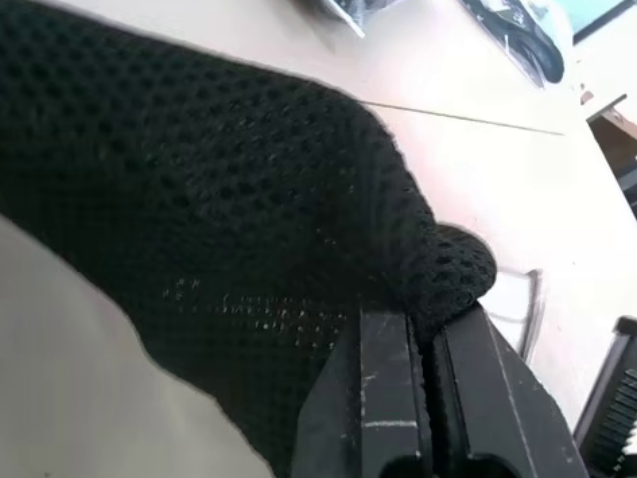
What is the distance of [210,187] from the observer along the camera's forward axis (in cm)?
9.6

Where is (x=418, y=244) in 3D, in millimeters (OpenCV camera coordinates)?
(15, 1, 81)

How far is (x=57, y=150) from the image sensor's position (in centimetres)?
9.9

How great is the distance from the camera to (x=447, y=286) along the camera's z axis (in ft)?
0.253

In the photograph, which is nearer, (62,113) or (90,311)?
(62,113)

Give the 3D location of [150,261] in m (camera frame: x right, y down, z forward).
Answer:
(-0.034, 0.005, 0.110)

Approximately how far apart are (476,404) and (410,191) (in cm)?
3.7

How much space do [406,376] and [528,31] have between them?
1.818ft

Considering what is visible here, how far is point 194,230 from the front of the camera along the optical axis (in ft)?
0.331

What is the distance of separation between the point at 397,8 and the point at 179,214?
0.344m

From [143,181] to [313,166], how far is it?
3.1 cm

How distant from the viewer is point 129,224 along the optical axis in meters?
0.105

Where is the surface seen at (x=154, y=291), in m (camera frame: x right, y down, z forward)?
(-0.034, 0.011, 0.114)

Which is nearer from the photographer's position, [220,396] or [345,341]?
[345,341]

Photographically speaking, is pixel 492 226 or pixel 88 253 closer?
pixel 88 253

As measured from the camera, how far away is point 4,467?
0.424ft

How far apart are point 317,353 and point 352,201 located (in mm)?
29

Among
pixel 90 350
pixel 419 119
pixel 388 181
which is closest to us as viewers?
pixel 388 181

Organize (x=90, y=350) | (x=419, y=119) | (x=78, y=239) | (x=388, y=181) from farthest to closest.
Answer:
(x=419, y=119), (x=90, y=350), (x=78, y=239), (x=388, y=181)

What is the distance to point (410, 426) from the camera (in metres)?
0.059

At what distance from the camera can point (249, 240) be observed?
0.324ft

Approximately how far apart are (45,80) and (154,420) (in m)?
0.100

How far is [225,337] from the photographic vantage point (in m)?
0.108
